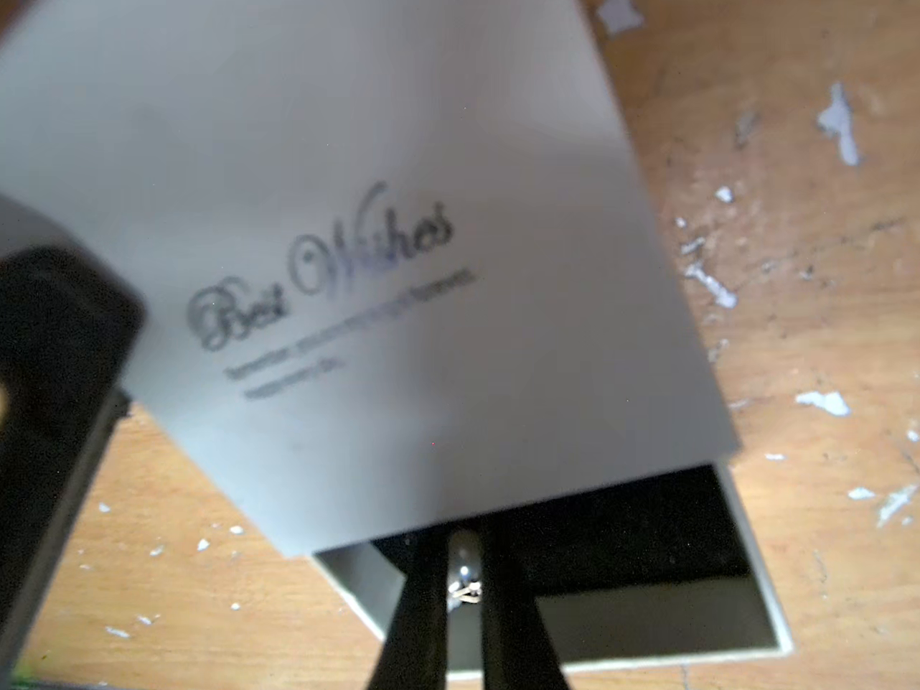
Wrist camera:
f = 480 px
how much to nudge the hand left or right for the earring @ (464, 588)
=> Left: 0.1 centimeters
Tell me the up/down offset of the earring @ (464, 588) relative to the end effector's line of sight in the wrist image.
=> Down: 1.1 centimeters
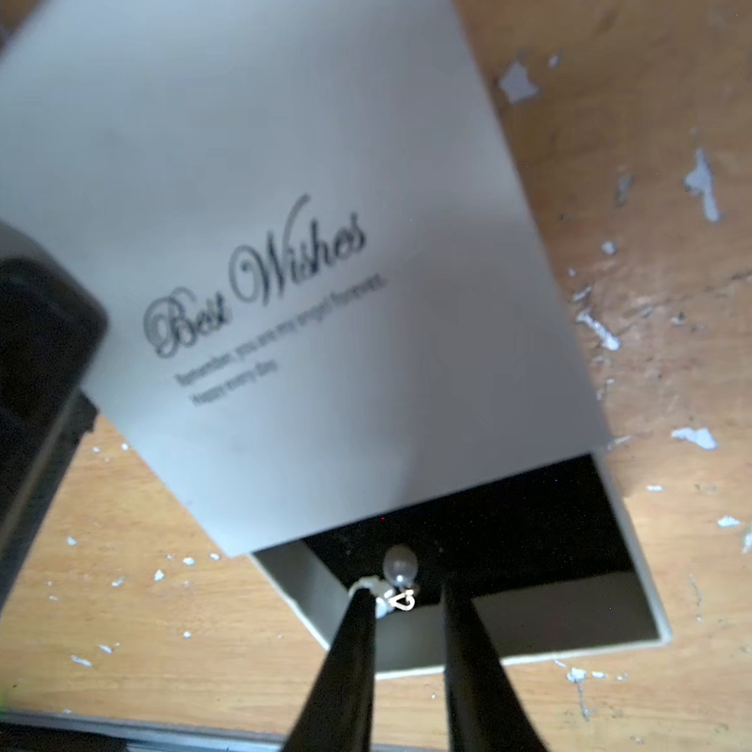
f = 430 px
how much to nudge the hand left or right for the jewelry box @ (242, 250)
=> Left: 2.6 centimeters
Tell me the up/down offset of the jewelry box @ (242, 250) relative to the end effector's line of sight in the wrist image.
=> Up: 7.5 centimeters
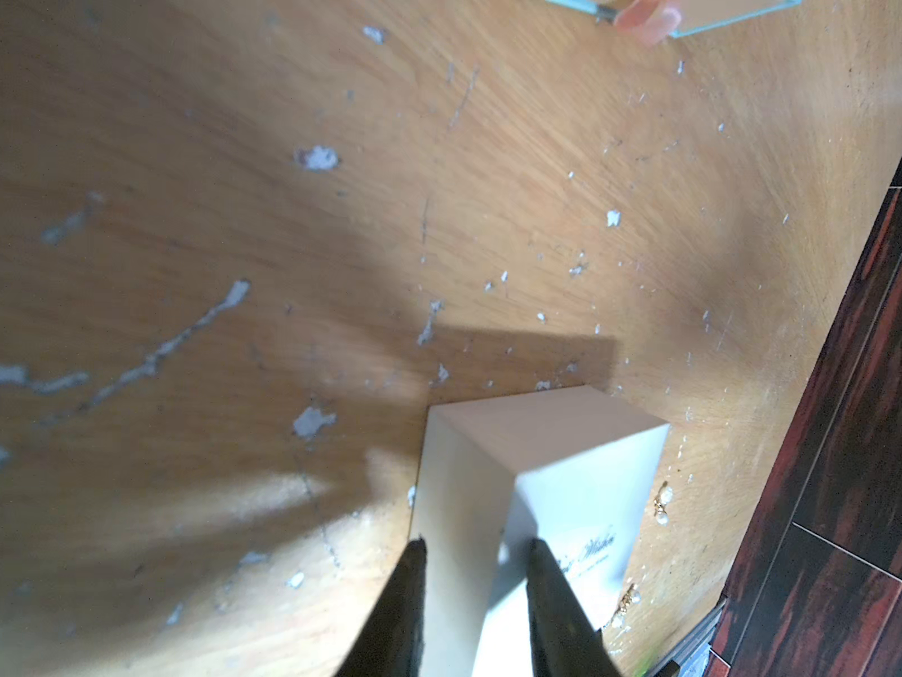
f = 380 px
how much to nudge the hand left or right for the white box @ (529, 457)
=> Right: 1.5 centimeters
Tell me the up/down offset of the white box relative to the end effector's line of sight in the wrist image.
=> Up: 2.5 centimeters
